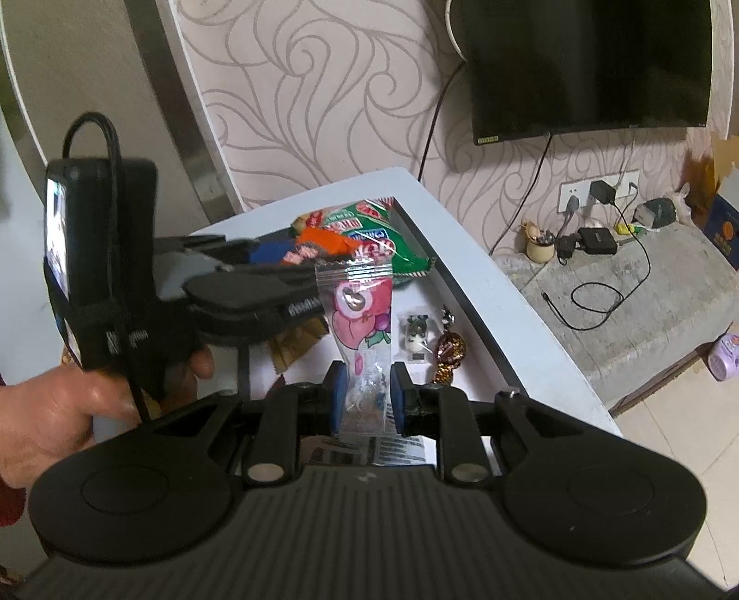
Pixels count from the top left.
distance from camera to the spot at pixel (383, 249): 27.4 cm.
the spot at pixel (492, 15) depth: 39.7 cm.
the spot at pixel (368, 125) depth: 57.5 cm.
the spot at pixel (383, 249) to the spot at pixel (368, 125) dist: 40.3 cm.
